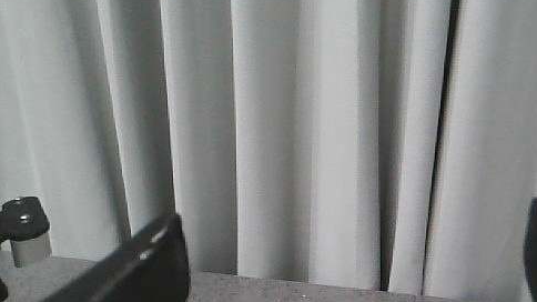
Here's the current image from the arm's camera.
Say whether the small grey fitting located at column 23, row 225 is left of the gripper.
yep
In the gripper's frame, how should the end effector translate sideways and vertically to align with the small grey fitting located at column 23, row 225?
left: 231 millimetres, down: 147 millimetres
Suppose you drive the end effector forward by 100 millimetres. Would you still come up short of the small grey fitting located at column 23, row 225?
yep
